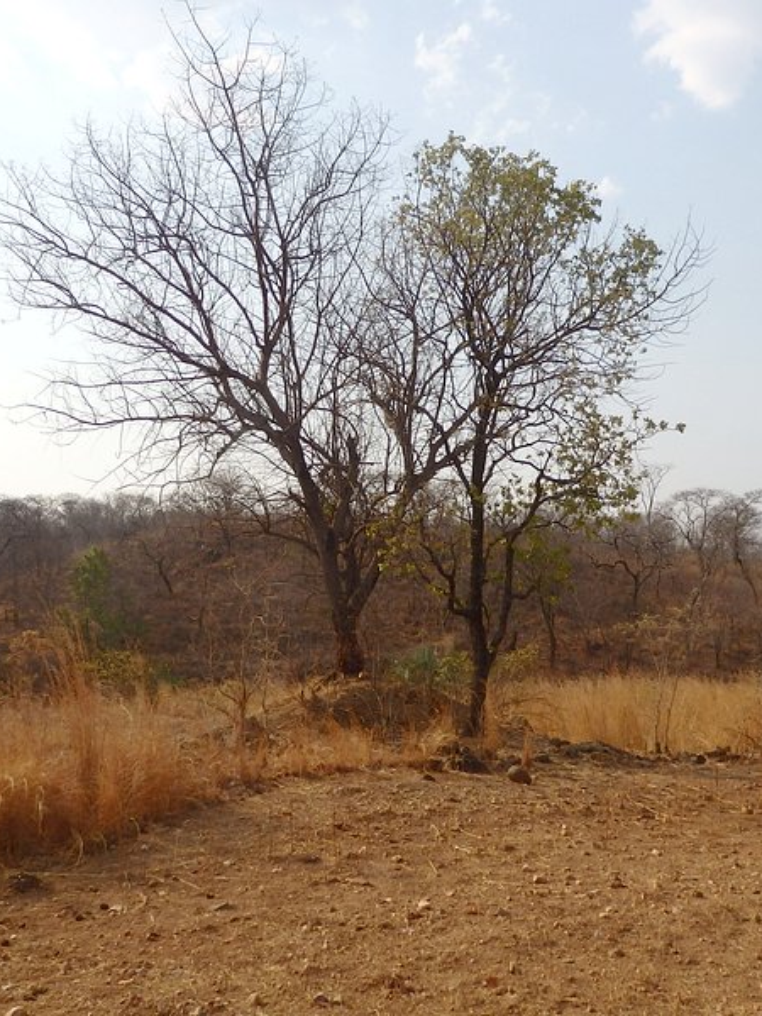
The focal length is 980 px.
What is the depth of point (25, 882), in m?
3.938
